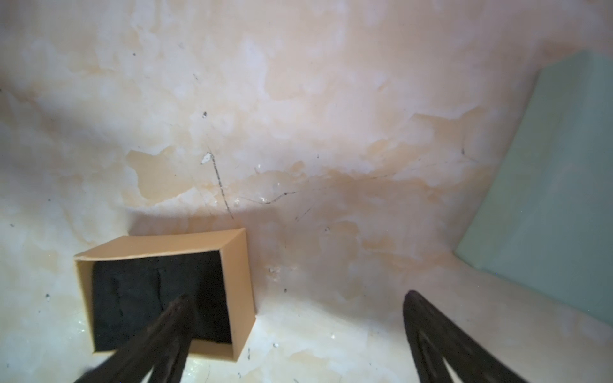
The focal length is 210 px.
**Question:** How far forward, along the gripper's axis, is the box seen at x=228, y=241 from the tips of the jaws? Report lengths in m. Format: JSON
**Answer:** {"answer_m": 0.015}

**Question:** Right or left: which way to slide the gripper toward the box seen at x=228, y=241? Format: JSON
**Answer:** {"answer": "left"}

